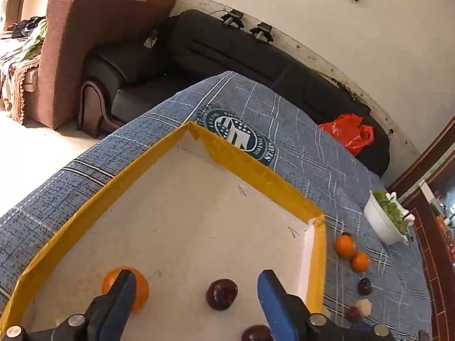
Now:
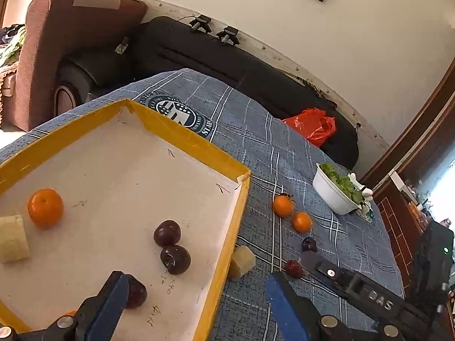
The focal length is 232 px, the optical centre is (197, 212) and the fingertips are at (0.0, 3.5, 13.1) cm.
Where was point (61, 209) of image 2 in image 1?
[147, 291]
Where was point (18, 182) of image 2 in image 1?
[73, 247]
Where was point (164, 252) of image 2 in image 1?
[250, 337]
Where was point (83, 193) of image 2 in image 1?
[157, 258]
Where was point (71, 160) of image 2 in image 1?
[137, 209]
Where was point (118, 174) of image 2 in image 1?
[193, 226]
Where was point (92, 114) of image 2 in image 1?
[157, 147]
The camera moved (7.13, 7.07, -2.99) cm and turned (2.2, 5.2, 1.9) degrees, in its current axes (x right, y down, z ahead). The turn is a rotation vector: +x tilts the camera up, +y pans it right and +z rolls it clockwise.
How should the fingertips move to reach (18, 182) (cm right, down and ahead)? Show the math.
Match in image 1: (73, 247)
Lens distortion: too large to triangulate
Depth by eye ≈ 18.5 cm
Right of the camera ≈ -18.6 cm
Down from the camera ≈ -3.2 cm
Offset = (right, down, depth) − fingertips = (-18.6, -3.2, 18.5) − (0.0, 3.5, 13.1) = (-18.6, -6.7, 5.4) cm
Is that point where the fingertips would close? no
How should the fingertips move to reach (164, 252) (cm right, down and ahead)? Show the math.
Match in image 1: (250, 337)
Lens distortion: too large to triangulate
Depth by eye ≈ 21.2 cm
Right of the camera = (x − centre x) × depth / focal length = (164 − 197) × 21.2 / 232 = -3.0 cm
Down from the camera = (y − centre y) × depth / focal length = (252 − 212) × 21.2 / 232 = 3.7 cm
Offset = (right, down, depth) − fingertips = (-3.0, 3.7, 21.2) − (0.0, 3.5, 13.1) = (-3.0, 0.2, 8.1) cm
Is that point where the fingertips would close? no
